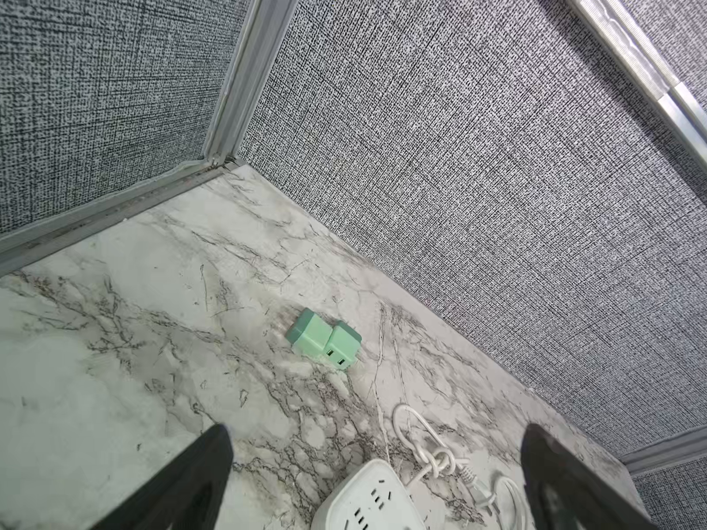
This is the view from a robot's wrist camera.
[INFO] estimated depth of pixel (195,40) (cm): 38.0
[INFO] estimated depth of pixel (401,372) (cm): 43.4
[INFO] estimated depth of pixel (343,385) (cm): 36.5
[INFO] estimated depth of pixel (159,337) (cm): 28.1
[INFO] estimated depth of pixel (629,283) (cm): 52.1
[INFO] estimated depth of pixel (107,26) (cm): 28.4
